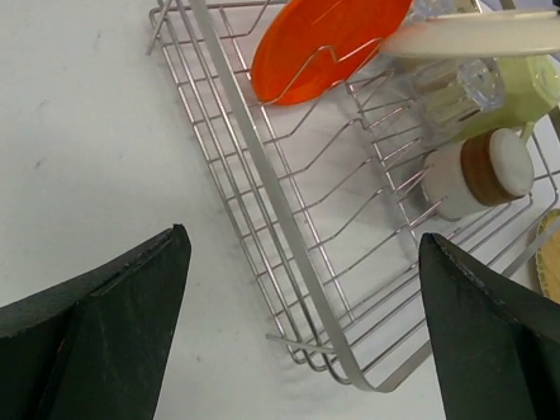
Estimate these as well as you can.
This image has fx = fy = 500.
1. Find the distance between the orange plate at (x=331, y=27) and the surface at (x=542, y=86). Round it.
24 cm
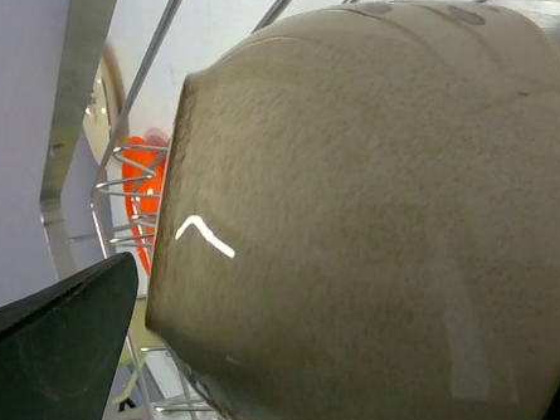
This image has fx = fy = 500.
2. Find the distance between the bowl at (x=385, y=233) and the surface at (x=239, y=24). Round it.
23 cm
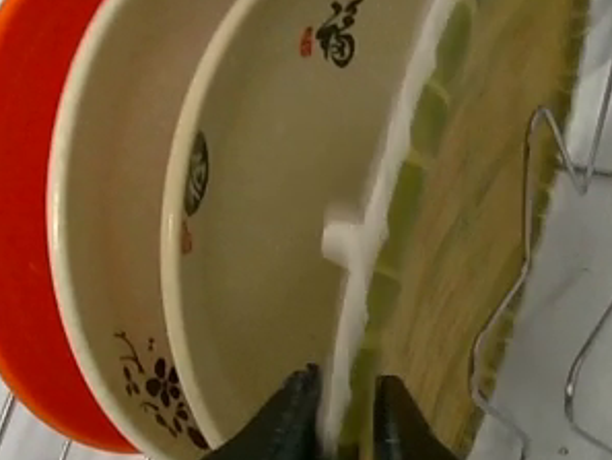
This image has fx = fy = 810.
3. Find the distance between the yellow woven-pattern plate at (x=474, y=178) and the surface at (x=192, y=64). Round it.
7 cm
